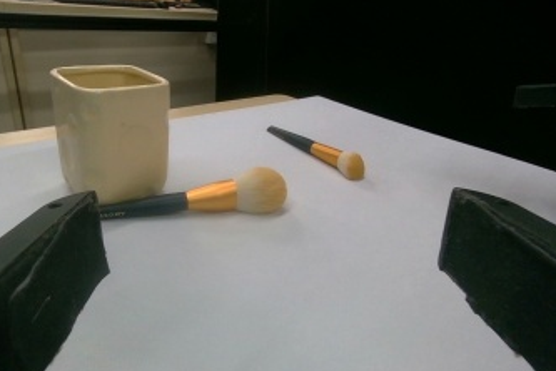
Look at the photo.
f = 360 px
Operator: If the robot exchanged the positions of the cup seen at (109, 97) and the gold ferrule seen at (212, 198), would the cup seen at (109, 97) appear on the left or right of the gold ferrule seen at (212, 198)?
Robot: Right
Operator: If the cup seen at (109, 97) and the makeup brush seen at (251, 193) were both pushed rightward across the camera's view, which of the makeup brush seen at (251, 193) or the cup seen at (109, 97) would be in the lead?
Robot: The makeup brush
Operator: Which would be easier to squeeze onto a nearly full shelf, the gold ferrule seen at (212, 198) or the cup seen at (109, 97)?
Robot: The gold ferrule
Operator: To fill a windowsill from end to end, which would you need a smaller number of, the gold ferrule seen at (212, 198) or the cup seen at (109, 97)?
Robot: The cup
